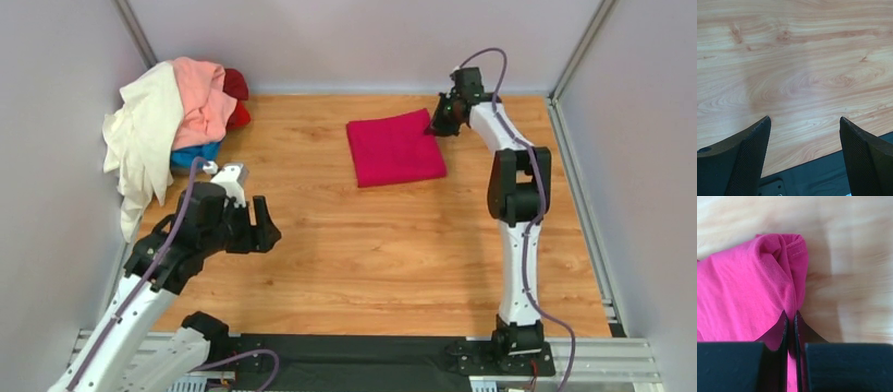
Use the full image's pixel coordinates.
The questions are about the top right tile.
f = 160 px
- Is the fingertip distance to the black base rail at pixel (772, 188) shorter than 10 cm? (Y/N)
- N
